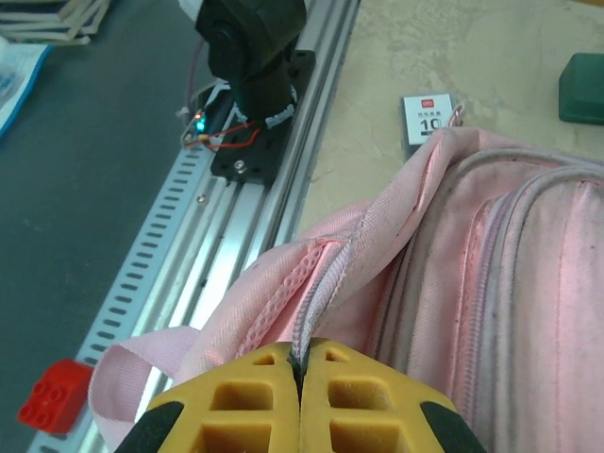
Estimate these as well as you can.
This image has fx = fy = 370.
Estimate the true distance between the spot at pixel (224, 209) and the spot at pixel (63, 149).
242 millimeters
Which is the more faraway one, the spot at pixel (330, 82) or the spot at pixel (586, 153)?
the spot at pixel (330, 82)
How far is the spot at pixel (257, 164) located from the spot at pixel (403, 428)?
336 millimeters
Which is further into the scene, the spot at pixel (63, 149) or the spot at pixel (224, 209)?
the spot at pixel (63, 149)
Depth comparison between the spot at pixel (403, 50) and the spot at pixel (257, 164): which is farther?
the spot at pixel (403, 50)
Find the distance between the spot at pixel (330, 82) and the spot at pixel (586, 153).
265 millimeters
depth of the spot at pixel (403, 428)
57 millimeters
